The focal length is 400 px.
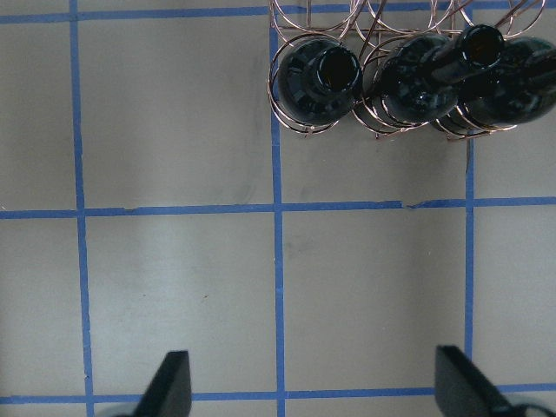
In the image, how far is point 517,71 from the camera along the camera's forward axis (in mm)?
317

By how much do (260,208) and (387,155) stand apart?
168 mm

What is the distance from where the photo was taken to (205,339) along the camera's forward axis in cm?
50.6

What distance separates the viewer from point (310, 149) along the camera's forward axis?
0.49 m

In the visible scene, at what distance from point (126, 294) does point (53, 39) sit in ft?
1.06

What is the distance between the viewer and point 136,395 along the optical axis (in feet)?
1.67

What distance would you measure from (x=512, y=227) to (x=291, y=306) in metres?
0.29

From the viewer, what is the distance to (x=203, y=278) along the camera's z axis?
0.50 m

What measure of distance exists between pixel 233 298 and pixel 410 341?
0.23m

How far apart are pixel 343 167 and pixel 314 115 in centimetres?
16.2

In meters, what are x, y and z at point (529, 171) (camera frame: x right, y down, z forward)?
(0.303, -0.042, 0.492)

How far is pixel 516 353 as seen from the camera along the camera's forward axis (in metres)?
0.51

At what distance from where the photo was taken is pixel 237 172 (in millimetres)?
493

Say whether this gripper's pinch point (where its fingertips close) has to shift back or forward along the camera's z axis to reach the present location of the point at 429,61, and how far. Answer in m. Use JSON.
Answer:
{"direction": "forward", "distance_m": 0.134}

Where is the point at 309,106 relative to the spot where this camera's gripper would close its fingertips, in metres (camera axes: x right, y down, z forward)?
(0.011, -0.142, 0.172)

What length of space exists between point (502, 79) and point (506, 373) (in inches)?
14.90

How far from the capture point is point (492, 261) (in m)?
0.50

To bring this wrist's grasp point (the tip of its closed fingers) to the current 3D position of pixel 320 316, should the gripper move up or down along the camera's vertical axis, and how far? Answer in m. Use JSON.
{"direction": "down", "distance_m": 0.079}

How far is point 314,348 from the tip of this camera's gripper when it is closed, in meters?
0.37

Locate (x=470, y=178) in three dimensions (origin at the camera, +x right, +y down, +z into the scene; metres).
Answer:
(0.230, -0.034, 0.493)

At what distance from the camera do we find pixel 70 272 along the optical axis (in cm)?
50.1

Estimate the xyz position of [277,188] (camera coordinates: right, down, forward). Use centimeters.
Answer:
(-0.7, -2.2, 49.4)
